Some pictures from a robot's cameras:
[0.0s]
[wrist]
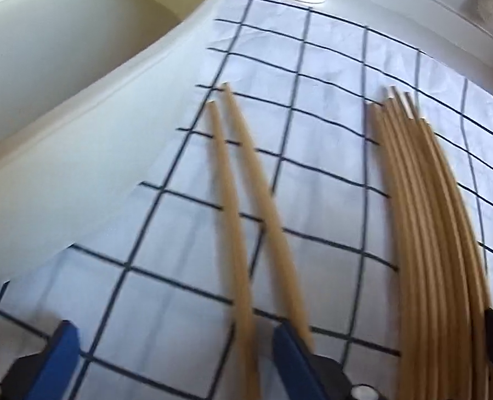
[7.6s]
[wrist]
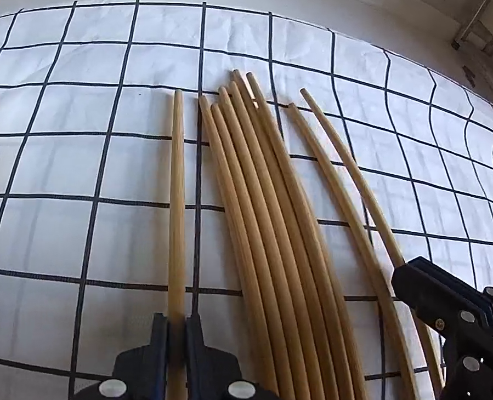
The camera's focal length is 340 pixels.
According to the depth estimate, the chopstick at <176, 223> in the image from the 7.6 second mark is 5.6 inches from the camera.
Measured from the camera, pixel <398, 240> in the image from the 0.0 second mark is 6.0 inches away.
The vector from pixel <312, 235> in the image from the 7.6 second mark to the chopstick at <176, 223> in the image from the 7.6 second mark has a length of 2.4 inches.
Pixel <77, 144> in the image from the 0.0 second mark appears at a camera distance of 2.6 inches.
